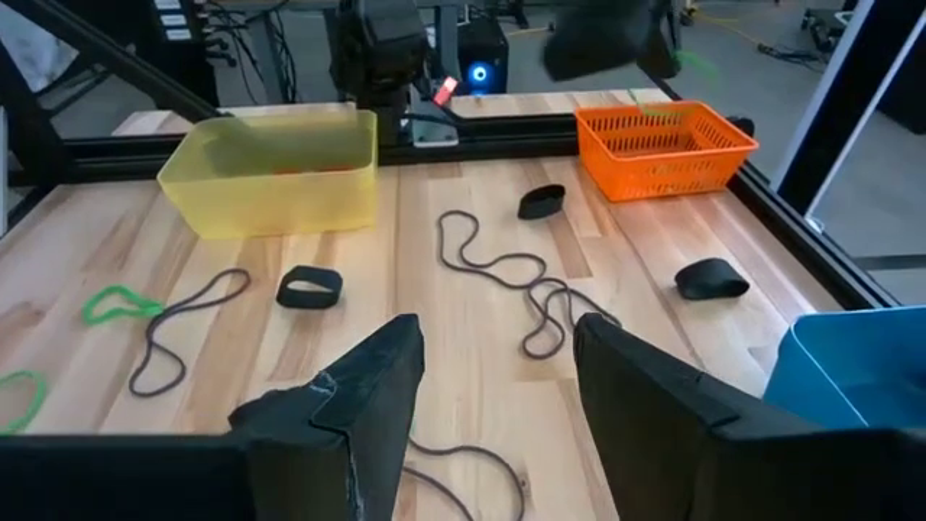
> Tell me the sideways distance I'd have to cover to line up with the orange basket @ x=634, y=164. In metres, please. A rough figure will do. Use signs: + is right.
0.15
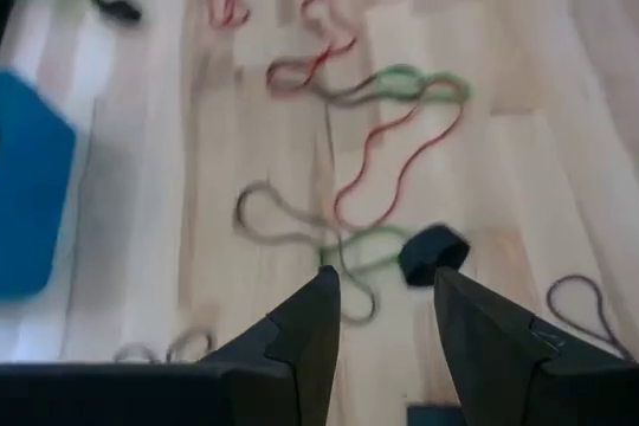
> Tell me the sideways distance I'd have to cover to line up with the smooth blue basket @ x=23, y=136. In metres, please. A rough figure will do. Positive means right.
-0.27
